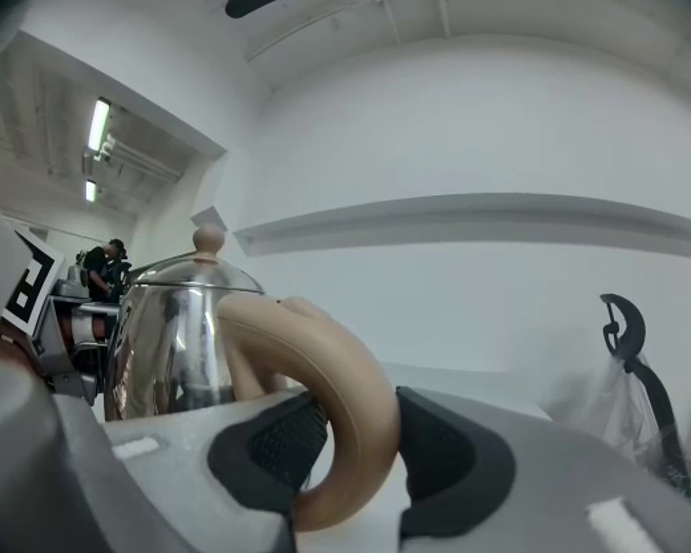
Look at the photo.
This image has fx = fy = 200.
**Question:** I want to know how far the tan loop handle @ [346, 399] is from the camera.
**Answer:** 7.7 cm or so.

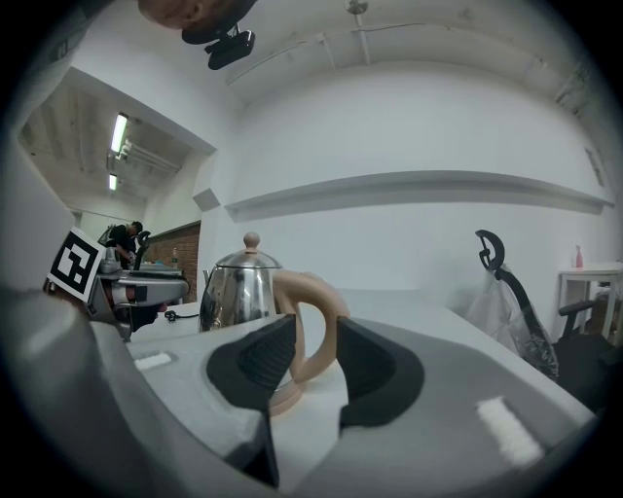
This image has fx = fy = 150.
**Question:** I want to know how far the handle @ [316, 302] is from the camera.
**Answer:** 12.8 cm or so.

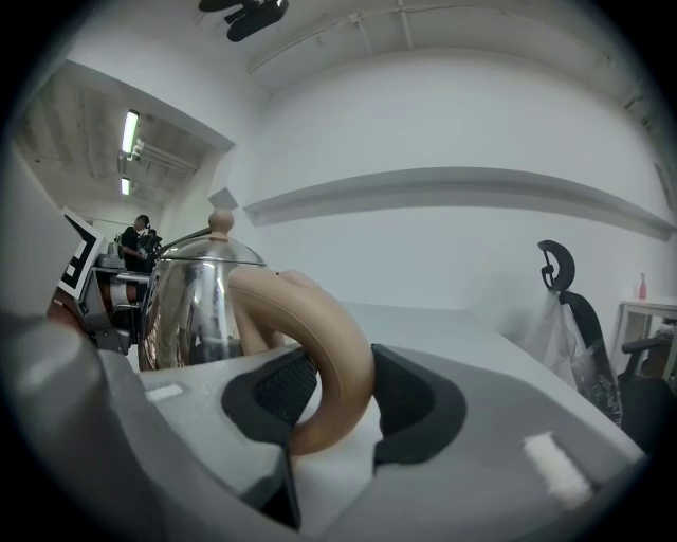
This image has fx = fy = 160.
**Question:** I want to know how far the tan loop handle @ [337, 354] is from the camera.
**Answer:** 8.0 cm or so.

